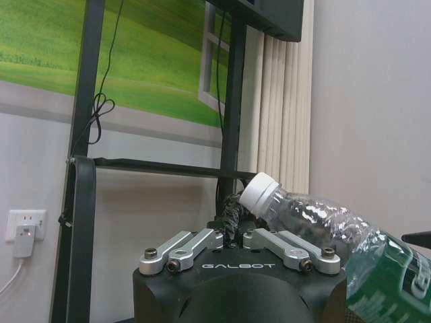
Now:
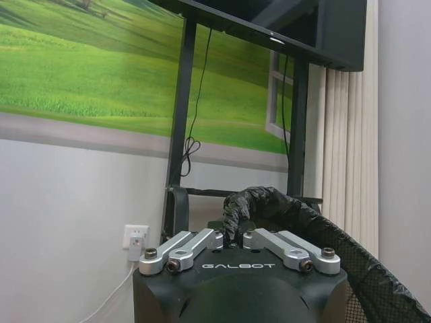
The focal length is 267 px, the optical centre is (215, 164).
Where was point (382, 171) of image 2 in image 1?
[313, 149]
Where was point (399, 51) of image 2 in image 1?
[332, 28]
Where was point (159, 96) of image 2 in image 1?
[61, 41]
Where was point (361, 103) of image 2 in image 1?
[296, 78]
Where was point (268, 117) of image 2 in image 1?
[201, 85]
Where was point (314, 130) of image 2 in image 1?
[250, 102]
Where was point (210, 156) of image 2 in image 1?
[131, 124]
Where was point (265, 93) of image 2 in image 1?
[198, 57]
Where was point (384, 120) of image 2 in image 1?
[317, 98]
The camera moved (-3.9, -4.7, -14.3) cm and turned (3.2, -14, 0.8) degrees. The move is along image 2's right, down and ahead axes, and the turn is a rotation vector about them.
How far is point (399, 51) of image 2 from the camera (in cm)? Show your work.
Match in image 1: (332, 28)
Lens distortion: small
Corrected for the turn = (332, 28) rotated by (-3.2, 14, -0.8) degrees = (414, 25)
Disparity in y = 25 − 51 = -26 px
Pixels from centre = 25 − 164 = -139 px
Depth = (focal length × move down − pixels from centre × move ahead) ÷ disparity = (267 × (-4.7) − (-139) × (-14.3)) ÷ (-26) = (-1254.9 − 1987.7) ÷ (-26) = -3242.6 ÷ (-26) = 124.7 cm
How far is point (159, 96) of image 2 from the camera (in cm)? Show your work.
Match in image 1: (61, 41)
Lens distortion: small
Corrected for the turn = (61, 41) rotated by (-3.2, 14, -0.8) degrees = (140, 71)
Disparity in y = 71 − 96 = -25 px
Pixels from centre = 71 − 164 = -93 px
Depth = (focal length × move down − pixels from centre × move ahead) ÷ disparity = (267 × (-4.7) − (-93) × (-14.3)) ÷ (-25) = (-1254.9 − 1329.9) ÷ (-25) = -2584.8 ÷ (-25) = 103.4 cm
